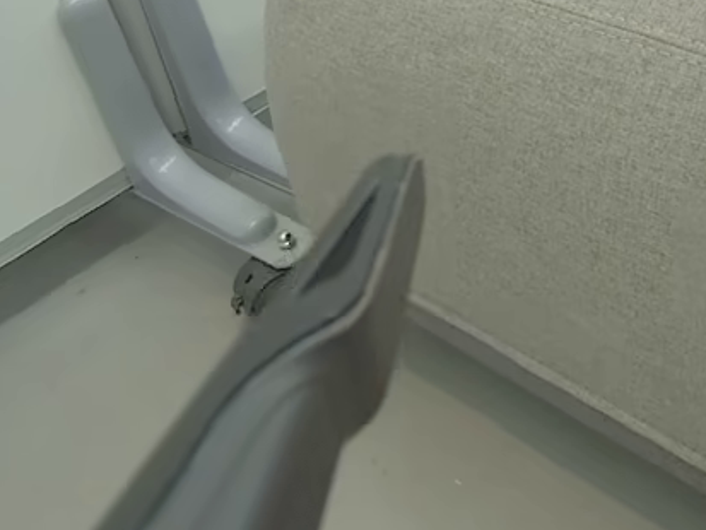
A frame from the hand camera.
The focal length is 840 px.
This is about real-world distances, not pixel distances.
(1) I want to know how far the spot at (647, 339) is from the spot at (205, 161).
Solution: Around 19.9 inches
(2) I need to know if the spot at (647, 339) is closer than 10 inches to the camera. Reply YES or NO.
Solution: NO
(3) Identify whichever of the spot at (205, 161) and the spot at (255, 520) lies farther from the camera.
Solution: The spot at (205, 161)
(4) how far past the spot at (376, 236) is the spot at (621, 312), depth-wise
Solution: Around 11.4 inches
(5) Tell me whether the spot at (347, 339) is closer to the camera than the spot at (518, 69). Reply YES or NO.
Solution: YES
